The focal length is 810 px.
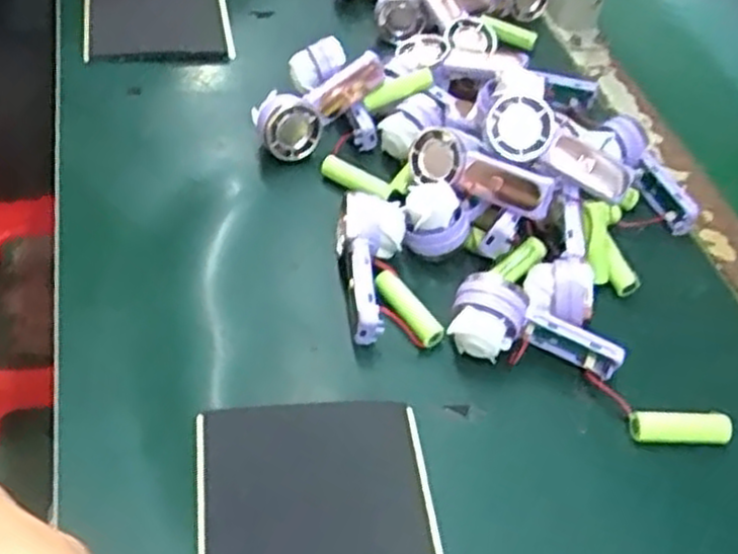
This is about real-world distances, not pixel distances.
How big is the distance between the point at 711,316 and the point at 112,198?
1.254 feet

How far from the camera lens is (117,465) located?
383 mm

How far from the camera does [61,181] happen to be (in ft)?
1.705

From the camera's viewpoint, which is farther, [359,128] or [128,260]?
[359,128]

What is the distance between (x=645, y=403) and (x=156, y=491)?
0.257 metres

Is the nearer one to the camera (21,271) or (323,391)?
(323,391)

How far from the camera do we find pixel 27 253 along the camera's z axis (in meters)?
1.452

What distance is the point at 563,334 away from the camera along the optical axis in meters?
0.440

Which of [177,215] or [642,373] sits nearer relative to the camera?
[642,373]

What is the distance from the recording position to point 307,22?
0.688 meters

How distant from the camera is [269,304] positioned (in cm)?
46.6

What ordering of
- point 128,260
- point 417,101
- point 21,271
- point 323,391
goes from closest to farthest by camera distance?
point 323,391 < point 128,260 < point 417,101 < point 21,271

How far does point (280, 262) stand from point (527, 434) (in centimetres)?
17.6

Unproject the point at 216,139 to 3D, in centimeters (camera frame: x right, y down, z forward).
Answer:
(-10.5, -9.5, 55.6)

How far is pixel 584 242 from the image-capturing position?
18.67 inches

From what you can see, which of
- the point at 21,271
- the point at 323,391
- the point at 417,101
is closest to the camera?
the point at 323,391

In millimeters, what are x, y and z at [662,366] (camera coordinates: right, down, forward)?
(162, 49, 447)

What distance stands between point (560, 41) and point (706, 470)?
43.2 cm

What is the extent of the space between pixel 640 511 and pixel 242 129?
34.7 centimetres

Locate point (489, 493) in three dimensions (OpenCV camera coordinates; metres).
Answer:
(0.060, 0.108, 0.407)

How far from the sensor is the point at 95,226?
0.502 metres

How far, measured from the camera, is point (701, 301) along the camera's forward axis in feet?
1.642

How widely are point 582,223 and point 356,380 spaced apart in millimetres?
164
